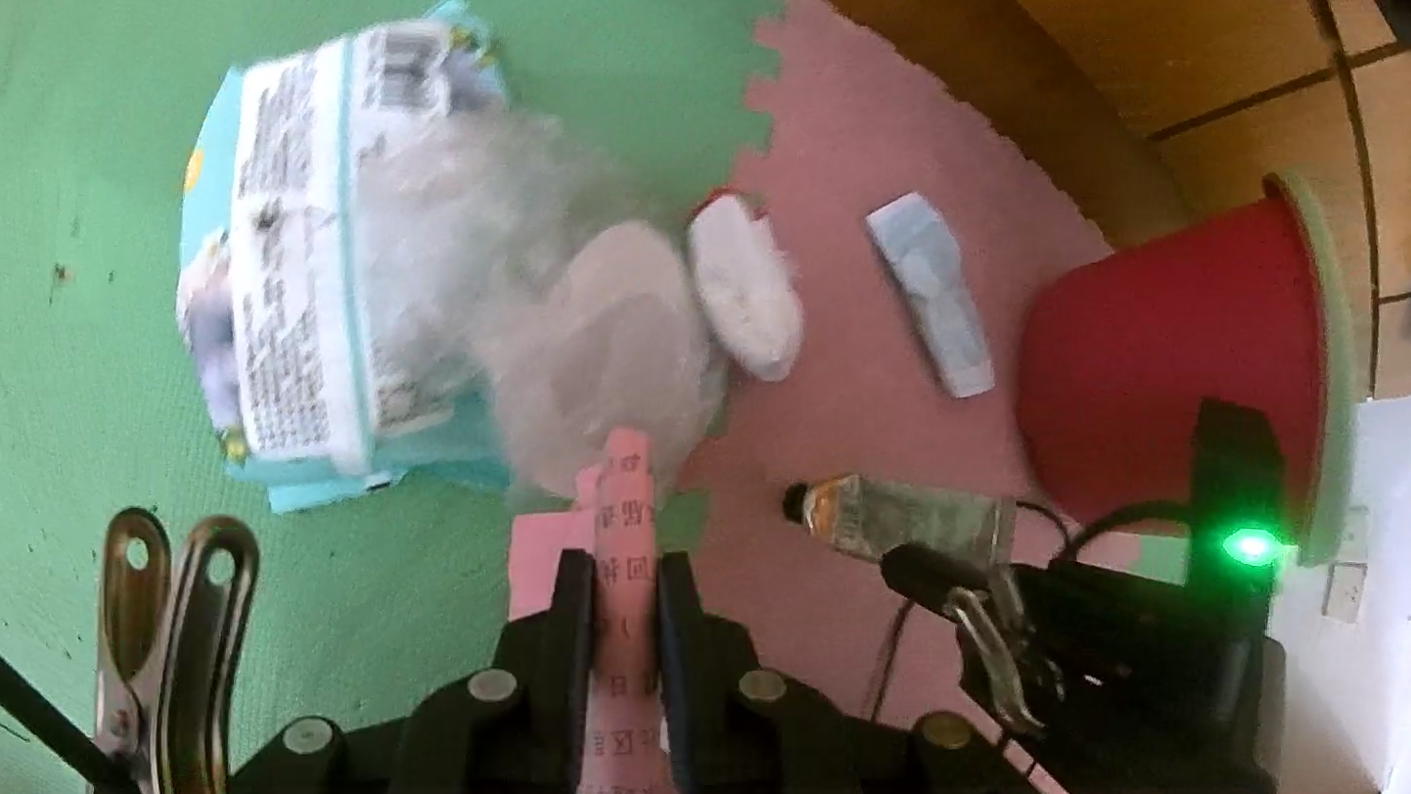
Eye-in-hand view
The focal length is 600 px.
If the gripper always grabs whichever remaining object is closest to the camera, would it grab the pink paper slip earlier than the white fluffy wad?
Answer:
Yes.
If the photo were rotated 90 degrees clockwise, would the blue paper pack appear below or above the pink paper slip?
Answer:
Above.
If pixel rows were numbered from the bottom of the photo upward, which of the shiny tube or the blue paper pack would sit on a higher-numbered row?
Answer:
The blue paper pack.
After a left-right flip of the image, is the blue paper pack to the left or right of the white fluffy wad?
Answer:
Right.
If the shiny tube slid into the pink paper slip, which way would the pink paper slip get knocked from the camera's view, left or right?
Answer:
Left.
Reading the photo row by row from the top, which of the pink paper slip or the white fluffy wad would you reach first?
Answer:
The white fluffy wad.
